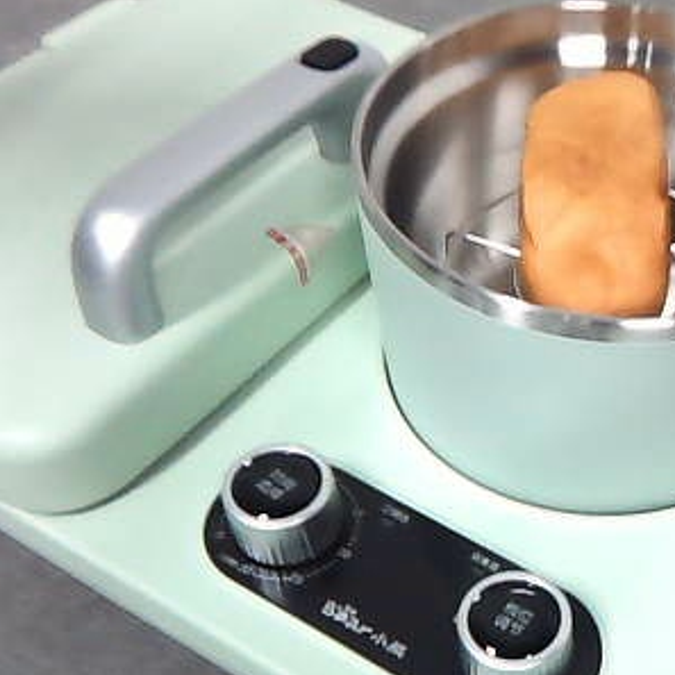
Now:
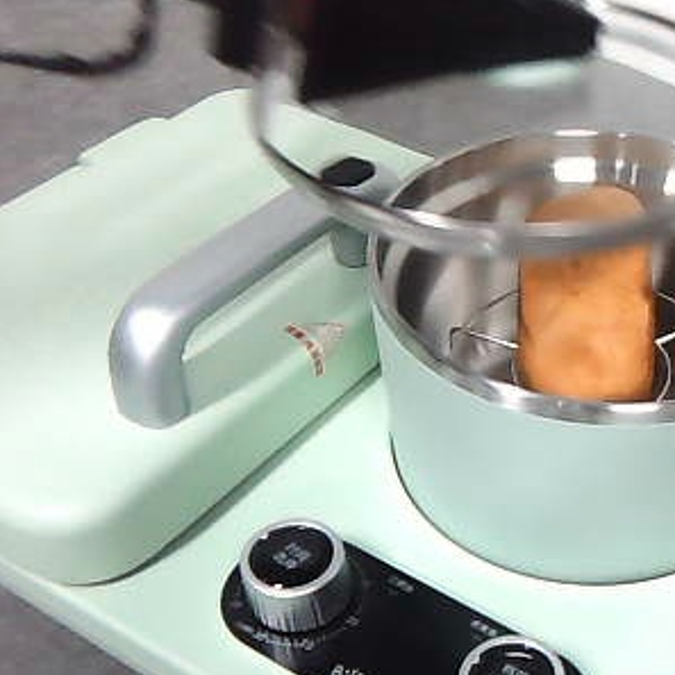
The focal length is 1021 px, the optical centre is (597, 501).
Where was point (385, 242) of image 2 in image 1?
[371, 134]
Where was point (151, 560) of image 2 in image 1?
[127, 487]
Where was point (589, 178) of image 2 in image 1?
[599, 61]
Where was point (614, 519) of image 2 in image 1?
[626, 446]
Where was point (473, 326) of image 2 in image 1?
[471, 230]
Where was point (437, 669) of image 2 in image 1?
[435, 606]
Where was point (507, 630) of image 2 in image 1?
[510, 565]
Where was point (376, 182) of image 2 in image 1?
[360, 66]
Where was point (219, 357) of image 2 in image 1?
[193, 264]
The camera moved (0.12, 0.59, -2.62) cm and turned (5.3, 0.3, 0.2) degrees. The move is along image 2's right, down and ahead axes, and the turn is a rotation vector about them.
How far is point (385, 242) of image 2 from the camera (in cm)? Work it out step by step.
In image 1: (371, 134)
Lens distortion: small
Corrected for the turn = (371, 134) rotated by (-5.3, -0.3, -0.2) degrees = (371, 238)
Shift in x = 371 - 385 = -14 px
Pixels from centre = 371 - 597 = -226 px
Depth = (focal length × move right - pixels from centre × move ahead) / shift = (1021 × 0.12 - (-226) × (-2.62)) / (-14) = (122.52 - 592.12) / (-14) = -469.6 / (-14) = 33.5 cm
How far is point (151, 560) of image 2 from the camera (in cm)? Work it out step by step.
In image 1: (127, 487)
Lens distortion: small
Corrected for the turn = (127, 487) rotated by (-5.3, -0.3, -0.2) degrees = (119, 583)
Shift in x = 119 - 151 = -32 px
Pixels from centre = 119 - 597 = -478 px
Depth = (focal length × move right - pixels from centre × move ahead) / shift = (1021 × 0.12 - (-478) × (-2.62)) / (-32) = (122.52 - 1252.36) / (-32) = -1129.84 / (-32) = 35.3 cm
